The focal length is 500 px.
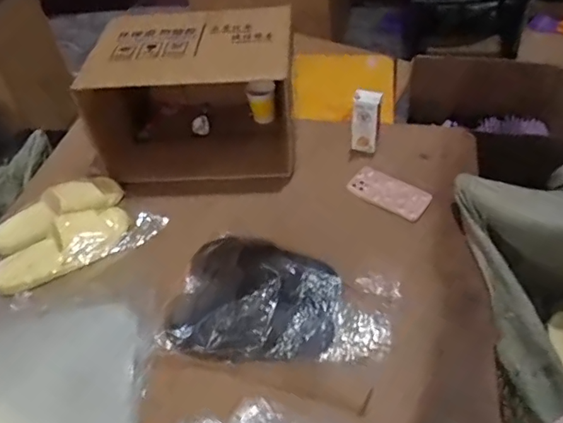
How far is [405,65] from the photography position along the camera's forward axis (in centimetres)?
146.5

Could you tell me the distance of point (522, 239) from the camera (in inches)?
33.62

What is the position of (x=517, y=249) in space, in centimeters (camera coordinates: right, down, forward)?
(40.8, 6.6, 84.5)

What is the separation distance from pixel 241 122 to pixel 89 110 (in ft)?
1.059

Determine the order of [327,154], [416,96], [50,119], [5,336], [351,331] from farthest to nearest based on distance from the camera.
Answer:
[50,119]
[416,96]
[327,154]
[351,331]
[5,336]

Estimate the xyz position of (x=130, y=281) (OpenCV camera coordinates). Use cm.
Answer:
(-26.1, 12.2, 88.2)

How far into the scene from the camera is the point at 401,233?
0.918m

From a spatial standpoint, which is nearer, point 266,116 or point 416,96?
point 266,116

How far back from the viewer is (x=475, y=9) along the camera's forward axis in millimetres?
1954

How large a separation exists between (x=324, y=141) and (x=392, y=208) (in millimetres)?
218

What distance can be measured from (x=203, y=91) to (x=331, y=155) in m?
0.309

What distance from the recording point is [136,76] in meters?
0.901

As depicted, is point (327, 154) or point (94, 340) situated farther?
point (327, 154)

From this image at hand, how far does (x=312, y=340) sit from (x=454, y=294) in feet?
1.085

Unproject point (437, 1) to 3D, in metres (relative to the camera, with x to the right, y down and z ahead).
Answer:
(0.611, -0.822, 1.936)

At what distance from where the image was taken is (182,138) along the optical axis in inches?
44.00

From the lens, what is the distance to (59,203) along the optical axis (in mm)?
976

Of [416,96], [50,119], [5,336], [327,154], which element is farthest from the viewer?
[50,119]

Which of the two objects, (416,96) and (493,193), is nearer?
(493,193)

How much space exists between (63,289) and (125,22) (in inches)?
20.43

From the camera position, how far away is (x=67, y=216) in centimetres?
93.7

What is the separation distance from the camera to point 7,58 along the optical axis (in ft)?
5.660

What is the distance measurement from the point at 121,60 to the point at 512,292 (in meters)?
0.796
